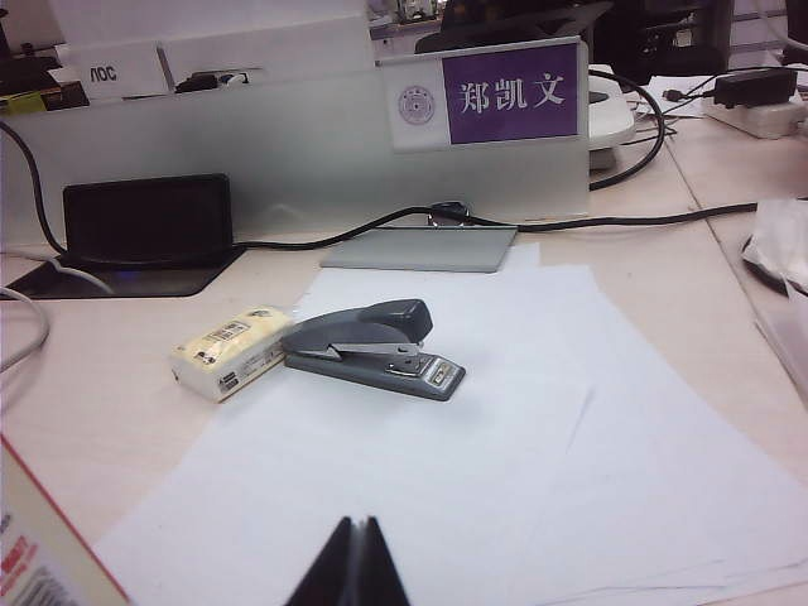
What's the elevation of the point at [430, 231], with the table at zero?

0.000 m.

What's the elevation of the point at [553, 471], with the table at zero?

0.000 m.

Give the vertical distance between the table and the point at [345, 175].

0.061 m.

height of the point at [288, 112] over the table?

0.132 m.

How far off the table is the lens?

0.235 m.

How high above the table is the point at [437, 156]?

0.074 m.

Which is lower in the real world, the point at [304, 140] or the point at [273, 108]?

The point at [304, 140].

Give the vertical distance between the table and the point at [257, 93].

0.154 m.

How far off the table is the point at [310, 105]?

0.136 m.

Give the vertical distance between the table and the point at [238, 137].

0.111 m.

